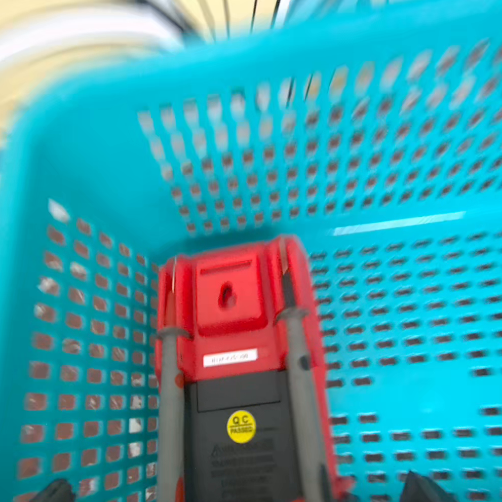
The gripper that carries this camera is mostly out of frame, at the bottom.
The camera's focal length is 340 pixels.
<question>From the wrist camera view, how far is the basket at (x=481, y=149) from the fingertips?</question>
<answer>7.4 in.</answer>
